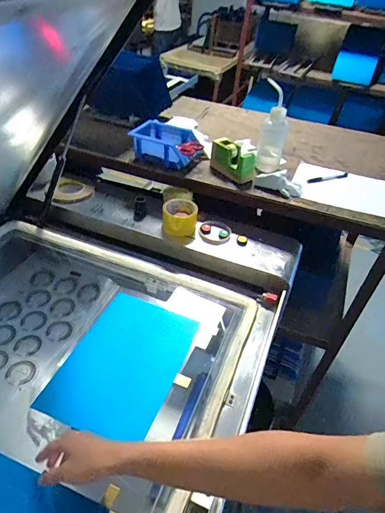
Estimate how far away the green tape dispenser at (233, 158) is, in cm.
98.7
